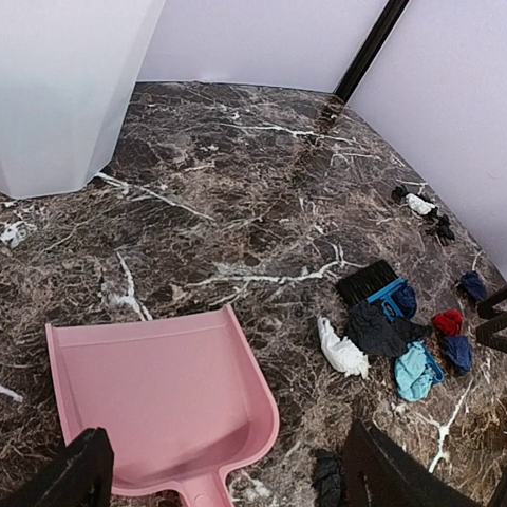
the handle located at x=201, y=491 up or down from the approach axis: down
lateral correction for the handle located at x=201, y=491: left
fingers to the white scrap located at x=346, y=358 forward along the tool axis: 16.5 cm
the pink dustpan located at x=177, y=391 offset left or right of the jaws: left by 3.4 cm
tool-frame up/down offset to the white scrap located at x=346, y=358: down by 11.0 cm
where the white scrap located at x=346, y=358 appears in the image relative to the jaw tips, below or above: above
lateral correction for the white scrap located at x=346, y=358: right
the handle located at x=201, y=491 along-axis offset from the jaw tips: 4.6 cm
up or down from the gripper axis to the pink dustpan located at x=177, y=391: down
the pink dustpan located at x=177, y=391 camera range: 24.3 cm
